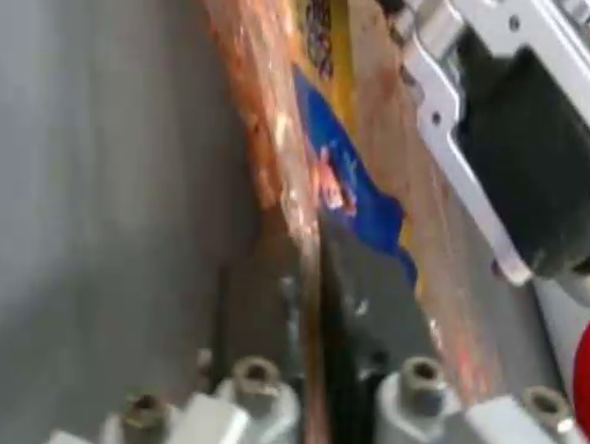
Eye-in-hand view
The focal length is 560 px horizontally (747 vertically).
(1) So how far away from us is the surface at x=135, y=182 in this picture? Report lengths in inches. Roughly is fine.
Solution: 5 in
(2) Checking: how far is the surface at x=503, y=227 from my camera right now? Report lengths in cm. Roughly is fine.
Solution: 14 cm
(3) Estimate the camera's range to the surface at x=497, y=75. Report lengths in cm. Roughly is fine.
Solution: 13 cm
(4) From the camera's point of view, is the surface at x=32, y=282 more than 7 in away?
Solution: No
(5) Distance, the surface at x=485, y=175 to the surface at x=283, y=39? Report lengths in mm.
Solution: 56 mm
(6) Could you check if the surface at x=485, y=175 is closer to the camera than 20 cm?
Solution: Yes
